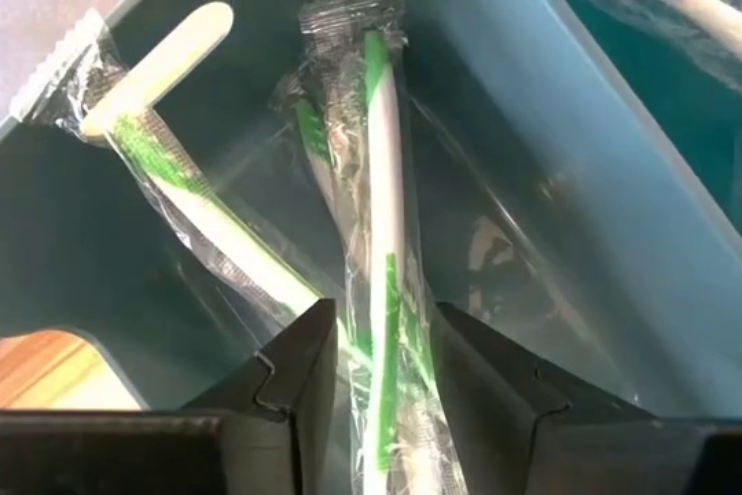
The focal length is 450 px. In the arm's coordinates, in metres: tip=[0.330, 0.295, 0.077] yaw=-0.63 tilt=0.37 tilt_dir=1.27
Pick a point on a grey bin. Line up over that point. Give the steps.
Grey bin: pixel (586, 252)
Going straight down, the gripper lands at: (385, 325)
Offset right in the image: about 0.059 m
Offset up in the image: about 0.019 m
Image right, in the arm's axes = (cos(yaw), sin(yaw)) = (cos(-0.63), sin(-0.63)) = (0.808, -0.589)
Image up, in the arm's axes = (-sin(yaw), cos(yaw)) = (0.589, 0.808)
Move = offset right * image right + offset up * image up = 0.059 * (0.808, -0.589) + 0.019 * (0.589, 0.808) = (0.059, -0.019) m
Goal = tip + move = (0.330, 0.295) + (0.059, -0.019) = (0.389, 0.276) m
Distance to move = sqrt(0.059^2 + (-0.019)^2) = 0.062 m
Lined up to begin with (within 0.02 m)? 0.062 >= 0.02, so no
